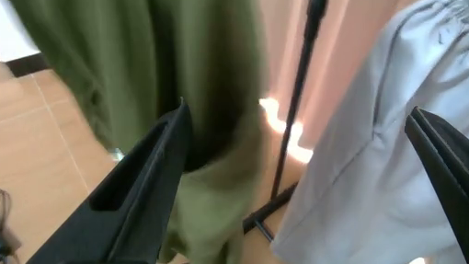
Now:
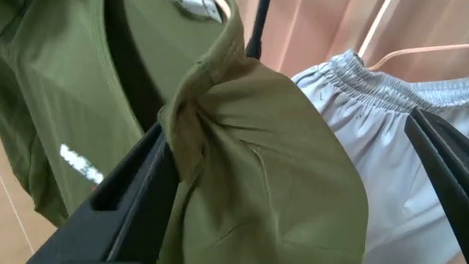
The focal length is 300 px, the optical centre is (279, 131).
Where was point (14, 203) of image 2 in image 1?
[82, 180]
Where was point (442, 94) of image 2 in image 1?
out of view
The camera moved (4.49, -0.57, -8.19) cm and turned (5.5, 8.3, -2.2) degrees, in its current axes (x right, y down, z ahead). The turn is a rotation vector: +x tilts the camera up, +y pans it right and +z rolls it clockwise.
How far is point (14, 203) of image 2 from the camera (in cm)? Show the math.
Same point in image 1: (82, 180)
Lens distortion: too large to triangulate
Depth: about 108.0 cm
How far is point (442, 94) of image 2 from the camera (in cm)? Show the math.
Same point in image 1: out of view, so can't triangulate
Depth: about 39.8 cm
